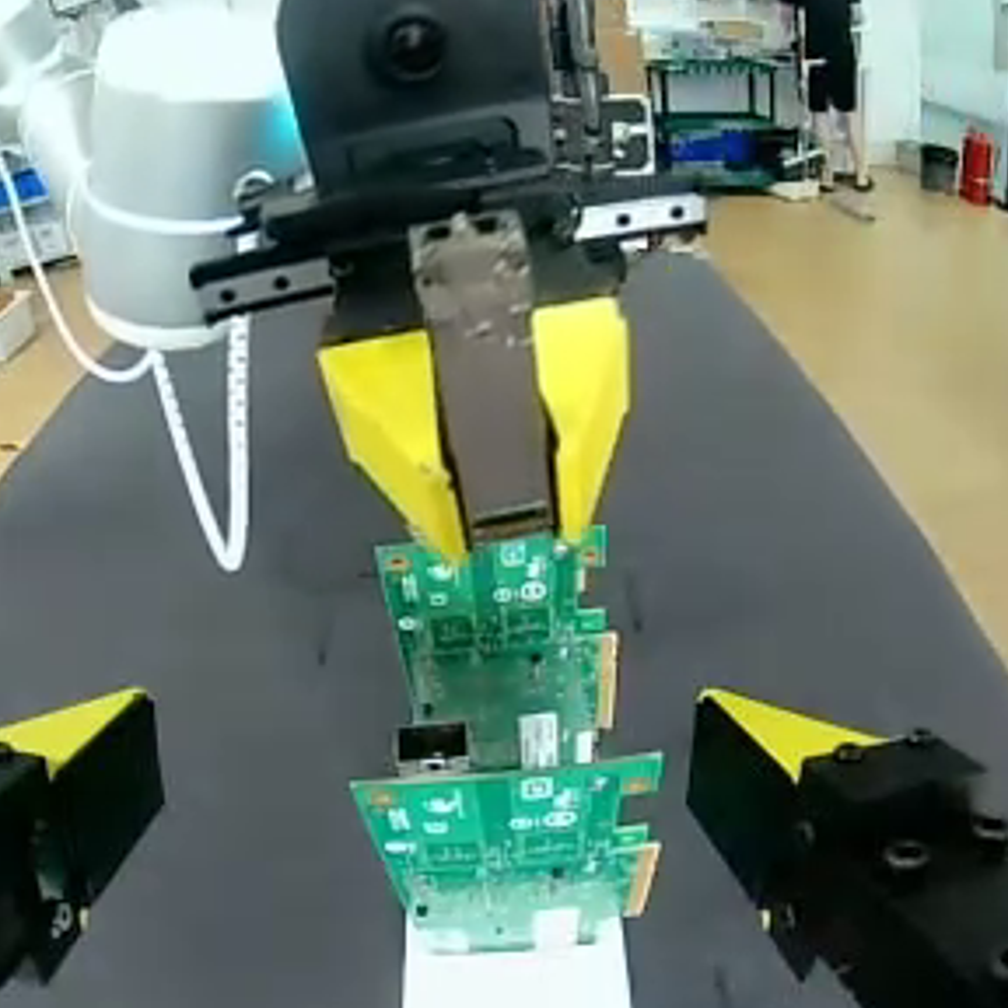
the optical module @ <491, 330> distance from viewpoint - 9.6 centimeters
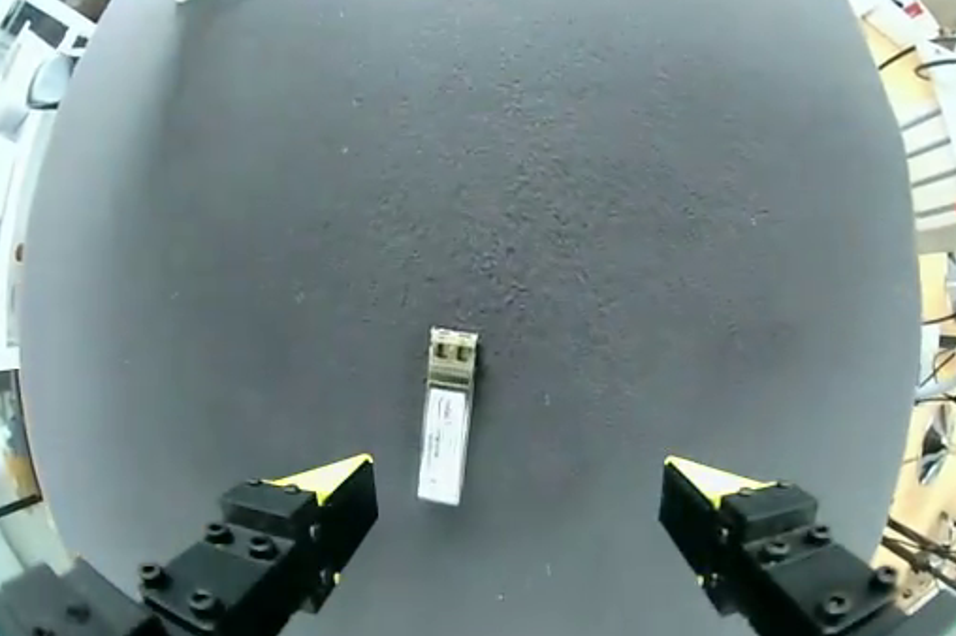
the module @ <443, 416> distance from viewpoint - 11.5 centimeters
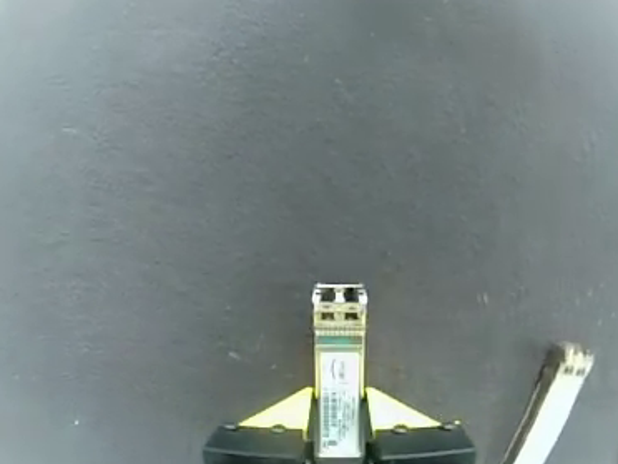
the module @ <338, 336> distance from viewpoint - 9.8 centimeters
